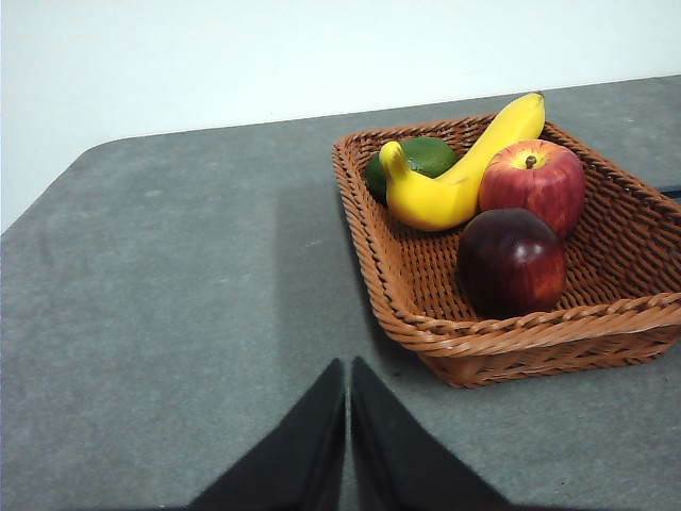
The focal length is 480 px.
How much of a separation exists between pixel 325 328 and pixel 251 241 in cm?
13.7

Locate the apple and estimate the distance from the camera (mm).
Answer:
(532, 184), 314 mm

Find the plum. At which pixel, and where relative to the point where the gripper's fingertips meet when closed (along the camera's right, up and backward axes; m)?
(511, 263), offset (0.087, 0.026, -0.139)

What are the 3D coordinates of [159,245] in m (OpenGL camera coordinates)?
(-0.164, 0.009, -0.420)

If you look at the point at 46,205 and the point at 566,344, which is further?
the point at 46,205

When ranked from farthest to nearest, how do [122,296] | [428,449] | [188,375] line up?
[122,296]
[188,375]
[428,449]

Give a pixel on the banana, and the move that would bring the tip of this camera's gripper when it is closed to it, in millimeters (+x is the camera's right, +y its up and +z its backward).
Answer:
(463, 171), offset (88, 95, -253)

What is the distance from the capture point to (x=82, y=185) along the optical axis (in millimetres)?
548

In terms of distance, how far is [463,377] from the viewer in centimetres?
24.7

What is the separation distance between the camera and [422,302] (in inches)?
12.40

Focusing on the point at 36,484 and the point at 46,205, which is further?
the point at 46,205

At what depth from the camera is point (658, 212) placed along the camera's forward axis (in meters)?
0.29

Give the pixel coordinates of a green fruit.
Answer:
[414,160]

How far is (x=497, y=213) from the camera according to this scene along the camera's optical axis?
28.9cm

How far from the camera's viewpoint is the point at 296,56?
25.66 inches

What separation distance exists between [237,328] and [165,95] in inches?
18.20

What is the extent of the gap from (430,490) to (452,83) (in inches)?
27.76

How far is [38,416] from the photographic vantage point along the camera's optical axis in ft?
0.88

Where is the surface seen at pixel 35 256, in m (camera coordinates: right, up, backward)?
(-0.271, 0.000, -0.421)

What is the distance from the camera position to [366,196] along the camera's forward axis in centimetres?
36.5

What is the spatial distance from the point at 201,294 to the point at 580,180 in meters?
0.28
